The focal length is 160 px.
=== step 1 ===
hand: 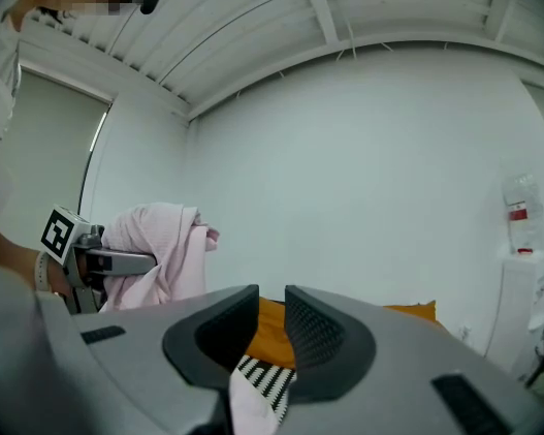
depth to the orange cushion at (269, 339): 79.6 centimeters
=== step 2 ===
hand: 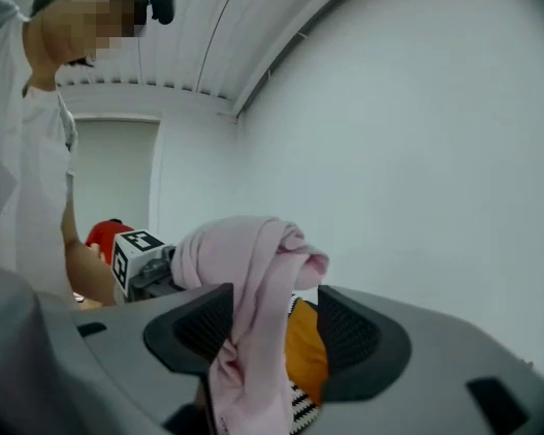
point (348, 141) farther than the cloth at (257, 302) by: 51.5 centimeters
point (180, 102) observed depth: 146.7 centimeters
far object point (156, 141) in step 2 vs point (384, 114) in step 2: Point (156, 141) in step 2
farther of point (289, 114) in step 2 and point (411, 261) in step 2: Point (289, 114) in step 2
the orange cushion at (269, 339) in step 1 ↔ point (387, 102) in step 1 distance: 175.7 centimeters
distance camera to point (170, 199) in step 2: 146.4 centimeters
